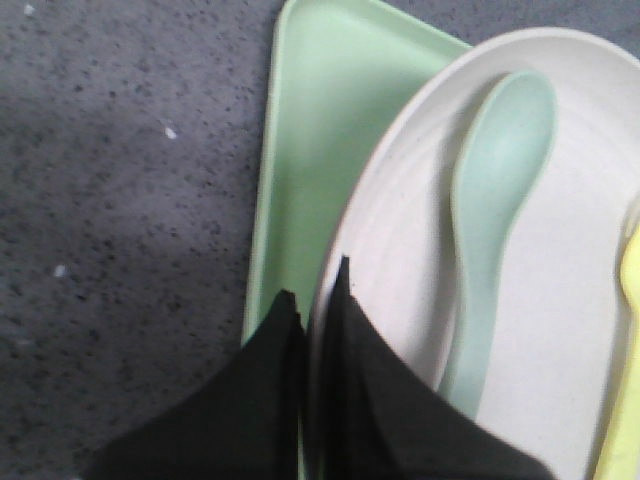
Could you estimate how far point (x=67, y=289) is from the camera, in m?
0.150 metres
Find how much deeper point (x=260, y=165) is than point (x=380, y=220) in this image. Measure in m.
0.037 metres
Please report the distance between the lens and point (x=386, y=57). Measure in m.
0.240 metres
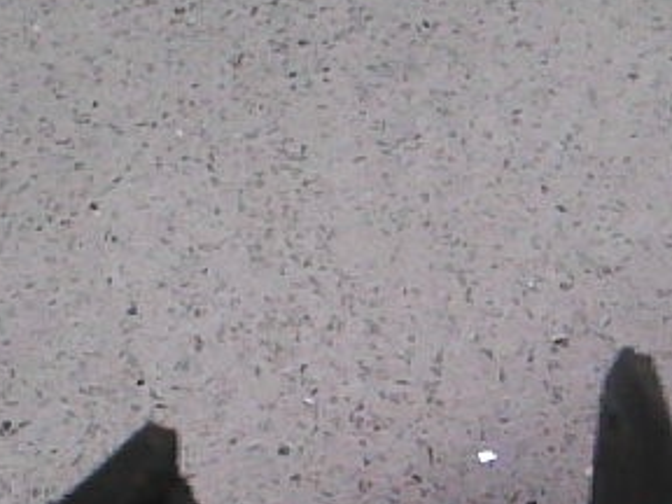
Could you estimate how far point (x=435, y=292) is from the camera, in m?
0.288 metres
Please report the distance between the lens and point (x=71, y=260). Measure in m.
0.302 metres
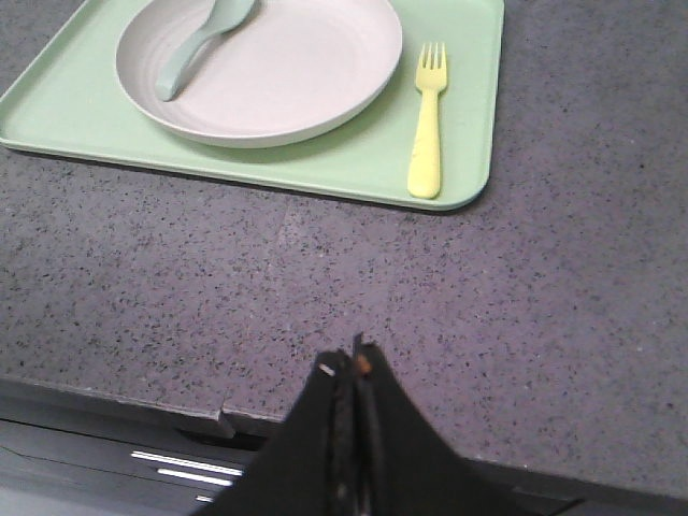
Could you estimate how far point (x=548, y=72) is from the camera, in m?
0.429 metres
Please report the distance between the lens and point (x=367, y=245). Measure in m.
0.340 metres
